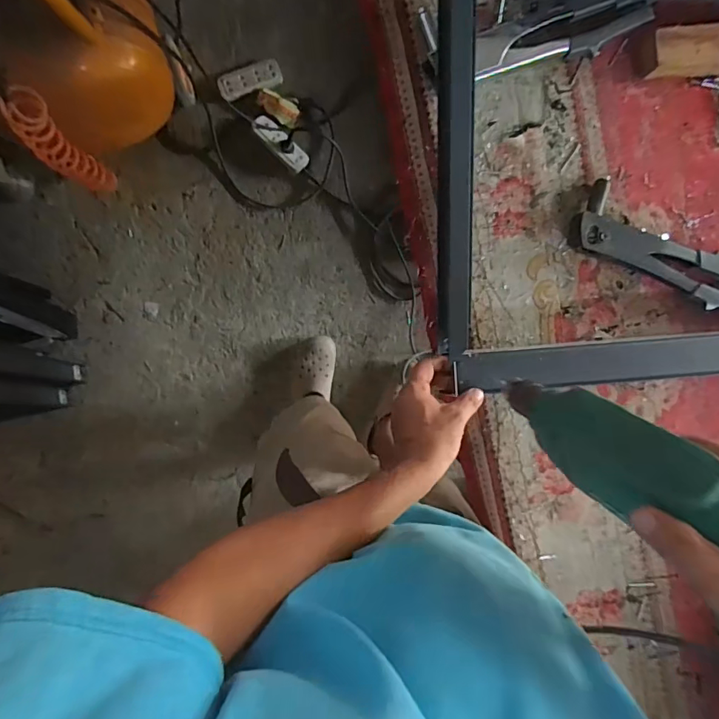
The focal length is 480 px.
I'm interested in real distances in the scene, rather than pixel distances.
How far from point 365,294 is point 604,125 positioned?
81.0 cm

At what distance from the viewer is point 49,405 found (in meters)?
1.257

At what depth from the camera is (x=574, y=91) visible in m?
0.511

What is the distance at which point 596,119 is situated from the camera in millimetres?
518

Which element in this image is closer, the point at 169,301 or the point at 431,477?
the point at 431,477

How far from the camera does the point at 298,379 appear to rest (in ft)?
4.259

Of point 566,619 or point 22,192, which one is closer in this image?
point 566,619

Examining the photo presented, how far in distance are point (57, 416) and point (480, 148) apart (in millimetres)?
1249

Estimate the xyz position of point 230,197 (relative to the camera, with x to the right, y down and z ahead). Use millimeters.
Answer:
(-323, -409, 1223)

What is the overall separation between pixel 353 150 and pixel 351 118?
7.2 cm

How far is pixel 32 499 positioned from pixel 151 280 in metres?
0.680

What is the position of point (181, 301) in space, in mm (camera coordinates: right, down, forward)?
(-458, -151, 1258)

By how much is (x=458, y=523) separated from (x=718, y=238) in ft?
1.447

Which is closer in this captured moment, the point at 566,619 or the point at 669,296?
the point at 566,619

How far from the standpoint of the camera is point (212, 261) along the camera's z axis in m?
1.248

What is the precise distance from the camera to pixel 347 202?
1231mm

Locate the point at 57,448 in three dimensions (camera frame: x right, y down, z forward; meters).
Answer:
(-0.796, 0.233, 1.296)

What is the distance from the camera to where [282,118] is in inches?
46.23

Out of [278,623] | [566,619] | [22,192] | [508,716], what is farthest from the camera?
[22,192]

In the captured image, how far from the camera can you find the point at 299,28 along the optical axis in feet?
3.720

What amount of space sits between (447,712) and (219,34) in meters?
1.372

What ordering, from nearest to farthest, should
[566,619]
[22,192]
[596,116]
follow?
[566,619], [596,116], [22,192]

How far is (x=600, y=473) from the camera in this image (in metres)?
0.330
